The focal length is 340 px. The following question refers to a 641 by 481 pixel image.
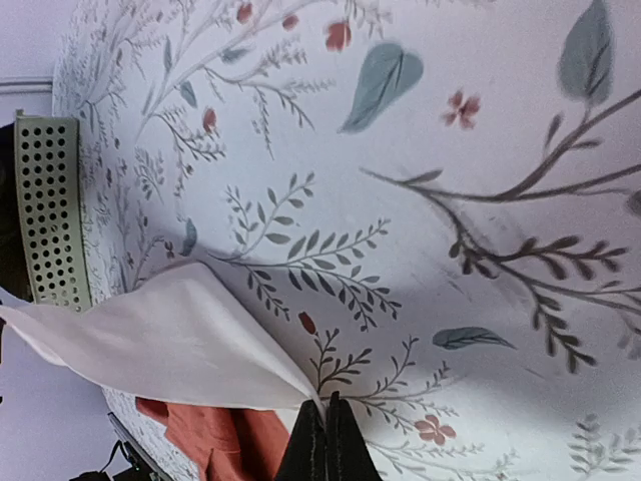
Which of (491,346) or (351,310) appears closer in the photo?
(491,346)

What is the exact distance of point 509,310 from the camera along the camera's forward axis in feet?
0.268

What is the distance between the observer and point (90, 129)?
11.42 inches

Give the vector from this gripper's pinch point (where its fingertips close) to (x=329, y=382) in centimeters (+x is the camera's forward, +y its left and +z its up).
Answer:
(3.6, -0.1, -0.5)

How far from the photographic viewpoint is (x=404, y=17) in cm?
8.4

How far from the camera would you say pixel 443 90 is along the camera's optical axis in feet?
0.273

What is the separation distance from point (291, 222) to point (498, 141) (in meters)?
0.077

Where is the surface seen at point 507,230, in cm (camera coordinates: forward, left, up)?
(7.9, -4.8, 0.2)

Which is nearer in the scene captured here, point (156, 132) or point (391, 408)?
point (391, 408)

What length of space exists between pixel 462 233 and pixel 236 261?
0.101 m

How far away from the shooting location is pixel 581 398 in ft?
0.228

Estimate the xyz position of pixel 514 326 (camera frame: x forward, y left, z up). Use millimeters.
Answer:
(81, -52, -24)

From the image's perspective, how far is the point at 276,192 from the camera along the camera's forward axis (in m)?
0.128

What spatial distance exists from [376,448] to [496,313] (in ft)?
0.256

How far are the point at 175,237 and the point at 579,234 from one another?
191 mm

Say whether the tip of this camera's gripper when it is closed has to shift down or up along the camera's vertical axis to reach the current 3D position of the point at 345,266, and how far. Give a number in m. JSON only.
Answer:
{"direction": "up", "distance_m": 0.043}

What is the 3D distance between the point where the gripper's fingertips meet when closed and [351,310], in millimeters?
36

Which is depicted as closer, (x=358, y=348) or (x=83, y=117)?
(x=358, y=348)

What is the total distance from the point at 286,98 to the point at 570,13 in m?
0.096

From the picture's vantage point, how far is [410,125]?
0.091m

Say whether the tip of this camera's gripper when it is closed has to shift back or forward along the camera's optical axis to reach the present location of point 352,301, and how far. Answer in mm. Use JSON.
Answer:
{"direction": "forward", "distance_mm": 21}

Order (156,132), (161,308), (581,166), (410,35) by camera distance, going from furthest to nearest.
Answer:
1. (156,132)
2. (161,308)
3. (410,35)
4. (581,166)

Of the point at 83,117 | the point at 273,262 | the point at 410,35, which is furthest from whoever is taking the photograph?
the point at 83,117

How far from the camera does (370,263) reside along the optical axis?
10.8 cm

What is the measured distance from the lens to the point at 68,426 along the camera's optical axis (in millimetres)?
517

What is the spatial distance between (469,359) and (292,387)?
0.242 feet

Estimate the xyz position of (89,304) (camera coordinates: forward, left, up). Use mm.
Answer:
(393, 323, -92)
